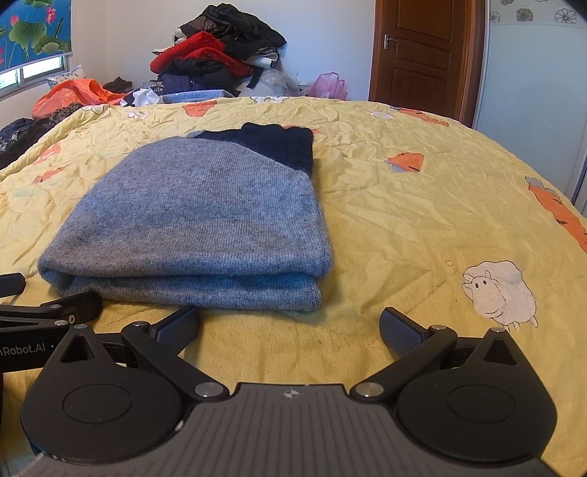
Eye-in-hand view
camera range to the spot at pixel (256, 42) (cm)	158
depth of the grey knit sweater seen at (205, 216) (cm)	18
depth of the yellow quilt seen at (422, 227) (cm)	21
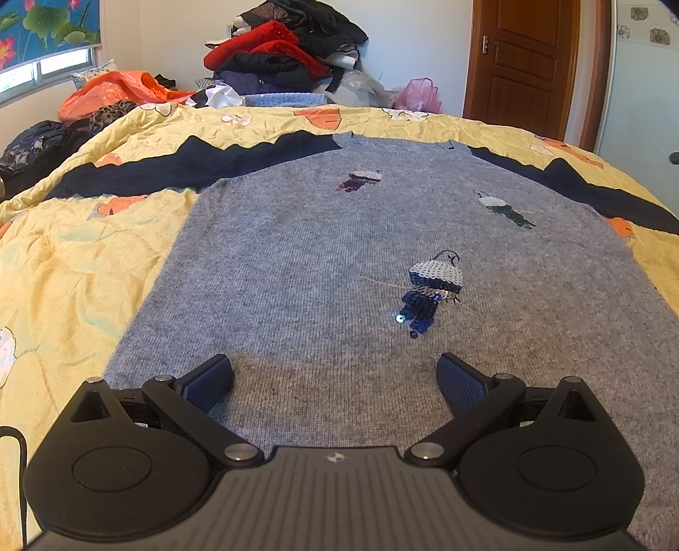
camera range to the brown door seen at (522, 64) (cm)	158
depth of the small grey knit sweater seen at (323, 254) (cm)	20
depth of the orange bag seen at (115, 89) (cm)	63
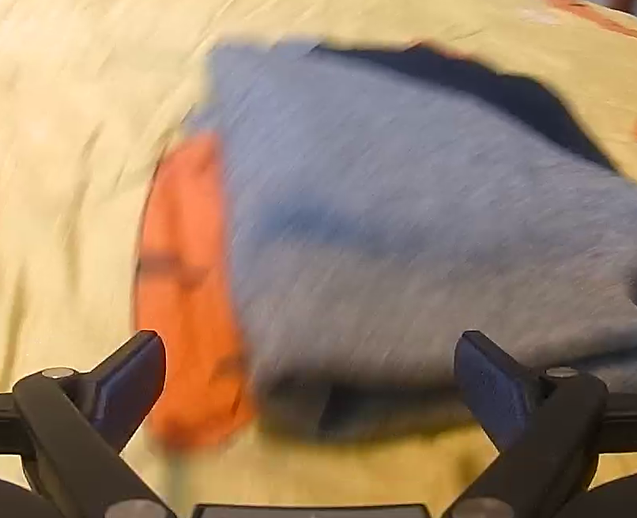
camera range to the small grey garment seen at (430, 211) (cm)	22
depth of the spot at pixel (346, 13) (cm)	52
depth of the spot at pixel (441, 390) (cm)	17
